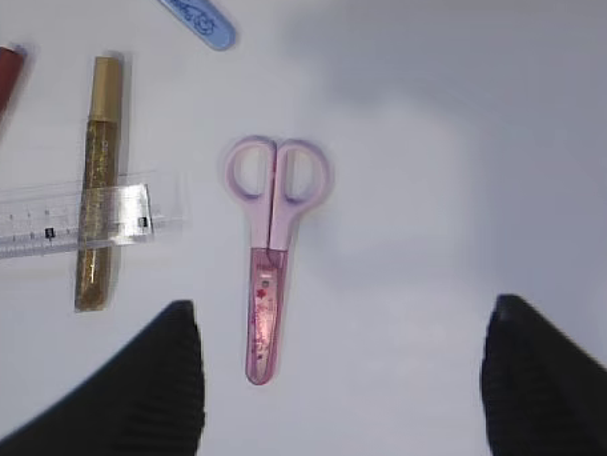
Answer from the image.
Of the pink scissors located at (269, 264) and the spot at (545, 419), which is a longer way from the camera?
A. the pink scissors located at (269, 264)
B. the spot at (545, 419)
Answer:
A.
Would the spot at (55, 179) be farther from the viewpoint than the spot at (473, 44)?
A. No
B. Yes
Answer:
B.
